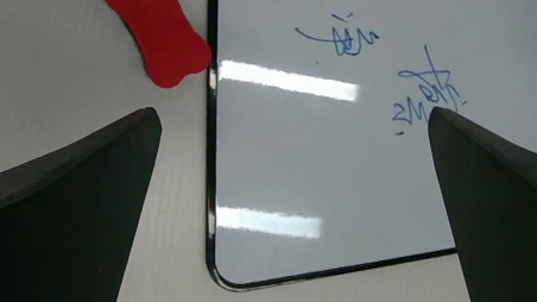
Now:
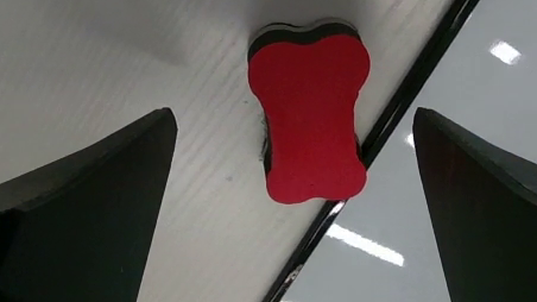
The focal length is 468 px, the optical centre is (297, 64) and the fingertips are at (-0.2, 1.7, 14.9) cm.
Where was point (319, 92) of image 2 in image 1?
out of view
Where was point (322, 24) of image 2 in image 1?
out of view
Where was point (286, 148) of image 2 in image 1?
[150, 43]
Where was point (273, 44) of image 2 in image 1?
out of view
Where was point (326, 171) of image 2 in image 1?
[183, 52]
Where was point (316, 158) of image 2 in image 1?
[172, 44]
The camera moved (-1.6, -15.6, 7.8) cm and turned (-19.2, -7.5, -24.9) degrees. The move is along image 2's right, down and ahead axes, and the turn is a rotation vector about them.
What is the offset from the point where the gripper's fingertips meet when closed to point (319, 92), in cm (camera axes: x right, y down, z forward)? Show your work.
Match in image 1: out of view, so can't triangulate
Depth ≈ 16.3 cm
Right of the camera = (x − centre x) × depth ÷ focal length = (319 − 297) × 16.3 ÷ 468 = 0.8 cm
Down from the camera = (y − centre y) × depth ÷ focal length = (92 − 64) × 16.3 ÷ 468 = 1.0 cm
From the fingertips = (right, down, depth) − fingertips = (0.8, 1.0, 16.3) − (-0.2, 1.7, 14.9) = (1.0, -0.7, 1.4) cm
Between the fingers? maybe
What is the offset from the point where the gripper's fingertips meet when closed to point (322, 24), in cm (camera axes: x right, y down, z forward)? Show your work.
Match in image 1: out of view, so can't triangulate
Depth ≈ 16.1 cm
Right of the camera = (x − centre x) × depth ÷ focal length = (322 − 297) × 16.1 ÷ 468 = 0.9 cm
Down from the camera = (y − centre y) × depth ÷ focal length = (24 − 64) × 16.1 ÷ 468 = -1.4 cm
From the fingertips = (right, down, depth) − fingertips = (0.9, -1.4, 16.1) − (-0.2, 1.7, 14.9) = (1.1, -3.1, 1.2) cm
Between the fingers? no
